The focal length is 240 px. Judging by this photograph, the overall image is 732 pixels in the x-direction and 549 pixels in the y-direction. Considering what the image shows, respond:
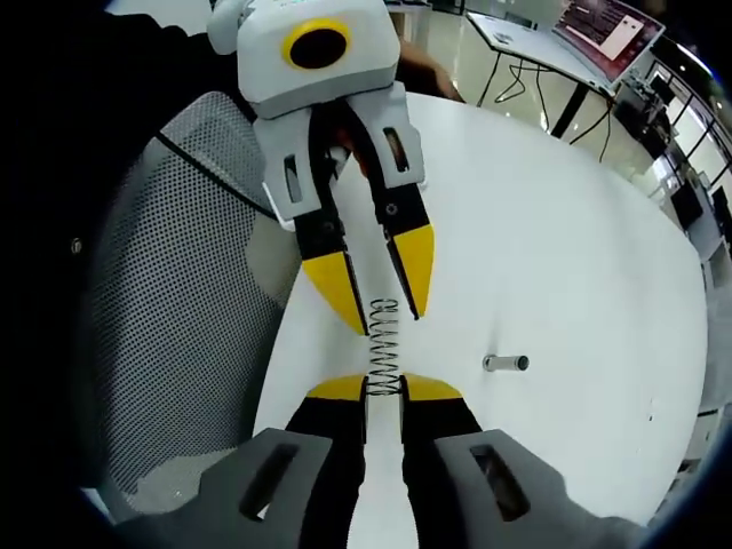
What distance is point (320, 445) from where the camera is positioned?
0.053m

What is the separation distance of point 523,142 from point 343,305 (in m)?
0.385

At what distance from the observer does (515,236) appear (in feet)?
0.782

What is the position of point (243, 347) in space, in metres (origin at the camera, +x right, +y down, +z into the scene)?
(-0.130, 0.074, 0.204)

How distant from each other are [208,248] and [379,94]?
166 mm

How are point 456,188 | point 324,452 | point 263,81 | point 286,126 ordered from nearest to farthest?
point 324,452, point 263,81, point 286,126, point 456,188

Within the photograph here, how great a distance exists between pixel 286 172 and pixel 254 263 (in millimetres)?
123

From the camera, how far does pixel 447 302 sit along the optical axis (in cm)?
21.6

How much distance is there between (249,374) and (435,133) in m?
0.386

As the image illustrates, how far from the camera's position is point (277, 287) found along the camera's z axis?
0.774 feet

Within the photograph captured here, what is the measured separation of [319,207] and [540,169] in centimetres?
34.1

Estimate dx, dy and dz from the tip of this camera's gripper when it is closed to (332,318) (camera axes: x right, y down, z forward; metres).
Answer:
(-0.043, -0.019, 0.089)

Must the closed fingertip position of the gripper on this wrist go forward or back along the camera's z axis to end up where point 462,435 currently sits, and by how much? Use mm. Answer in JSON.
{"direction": "back", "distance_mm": 69}

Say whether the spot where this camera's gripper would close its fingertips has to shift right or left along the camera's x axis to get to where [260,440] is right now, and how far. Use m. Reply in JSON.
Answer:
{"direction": "left", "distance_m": 0.037}

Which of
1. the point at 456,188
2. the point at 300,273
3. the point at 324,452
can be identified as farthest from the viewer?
the point at 456,188

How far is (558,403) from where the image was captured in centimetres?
17.0

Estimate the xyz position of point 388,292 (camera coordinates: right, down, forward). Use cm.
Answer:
(1.2, 1.9, 22.1)

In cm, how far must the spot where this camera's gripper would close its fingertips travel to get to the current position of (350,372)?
8.0

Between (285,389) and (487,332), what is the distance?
0.636ft

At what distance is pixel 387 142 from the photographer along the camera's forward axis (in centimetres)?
11.0

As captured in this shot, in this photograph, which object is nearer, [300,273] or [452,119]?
[300,273]

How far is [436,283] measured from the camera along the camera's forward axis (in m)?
0.223

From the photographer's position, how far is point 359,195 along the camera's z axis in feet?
0.858

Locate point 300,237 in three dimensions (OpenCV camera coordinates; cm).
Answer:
(-3.7, -1.7, 11.4)

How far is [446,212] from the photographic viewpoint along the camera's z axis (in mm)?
251

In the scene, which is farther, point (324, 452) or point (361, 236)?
point (361, 236)

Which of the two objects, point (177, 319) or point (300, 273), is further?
point (300, 273)
